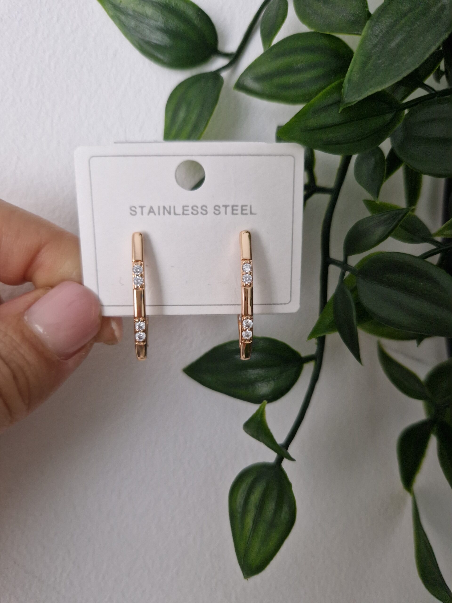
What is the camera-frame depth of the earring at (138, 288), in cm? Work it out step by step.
Edges: (137, 232), (142, 360)
Physical span parallel to the image plane ~ 3.3 cm
Apparent span = sqrt((142 - 137)**2 + (360 - 232)**2) = 128 px
Focal length ~ 400 px
Distance = focal length * physical span / apparent span = 400 * 3.3 / 128 = 10.3 cm
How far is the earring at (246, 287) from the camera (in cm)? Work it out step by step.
Edges: (245, 230), (245, 359)
Physical span parallel to the image plane ~ 3.4 cm
Apparent span = 359 - 230 = 129 px
Distance = focal length * physical span / apparent span = 400 * 3.4 / 129 = 10.5 cm
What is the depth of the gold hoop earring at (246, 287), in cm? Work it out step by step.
Edges: (245, 230), (245, 359)
Physical span parallel to the image plane ~ 3.3 cm
Apparent span = 359 - 230 = 129 px
Distance = focal length * physical span / apparent span = 400 * 3.3 / 129 = 10.2 cm
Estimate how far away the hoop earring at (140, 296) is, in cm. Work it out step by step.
Edges: (135, 232), (142, 360)
Physical span parallel to the image plane ~ 3.3 cm
Apparent span = sqrt((142 - 135)**2 + (360 - 232)**2) = 128 px
Distance = focal length * physical span / apparent span = 400 * 3.3 / 128 = 10.3 cm
